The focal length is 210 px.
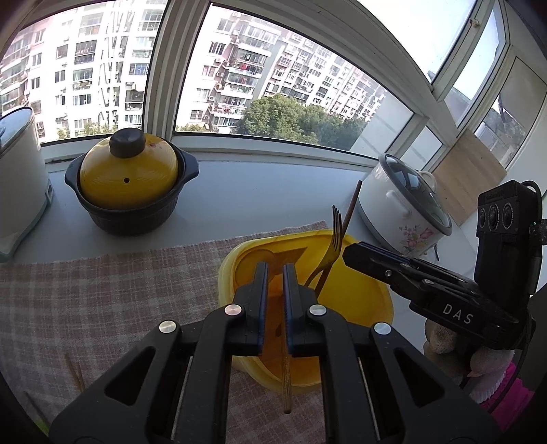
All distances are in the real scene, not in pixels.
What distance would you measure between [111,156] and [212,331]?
0.242 metres

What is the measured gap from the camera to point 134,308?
18.9 centimetres

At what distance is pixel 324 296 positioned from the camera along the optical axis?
220mm

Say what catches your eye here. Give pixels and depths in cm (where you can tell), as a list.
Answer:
- white rice cooker (403, 212): 37.1 cm
- cloth (103, 290): 18.1 cm
- clear spoon (251, 263)
- brown chopstick (350, 208)
- pale lidded pot (17, 184)
- yellow lid (128, 184): 19.4 cm

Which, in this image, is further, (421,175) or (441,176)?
(441,176)

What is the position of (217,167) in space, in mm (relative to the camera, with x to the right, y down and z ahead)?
(-117, -100, 419)

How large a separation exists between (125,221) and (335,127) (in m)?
0.604

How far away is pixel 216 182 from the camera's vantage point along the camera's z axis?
15.32 inches

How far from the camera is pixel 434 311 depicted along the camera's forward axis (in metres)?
0.080

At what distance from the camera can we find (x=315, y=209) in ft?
1.489

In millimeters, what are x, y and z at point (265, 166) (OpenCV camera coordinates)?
(-22, -116, 488)

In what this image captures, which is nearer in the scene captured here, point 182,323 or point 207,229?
point 182,323

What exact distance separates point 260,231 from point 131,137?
245 mm

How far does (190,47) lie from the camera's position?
0.809ft

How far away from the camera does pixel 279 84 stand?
409mm

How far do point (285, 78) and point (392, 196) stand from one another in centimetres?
34.5

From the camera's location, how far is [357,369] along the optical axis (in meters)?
0.047
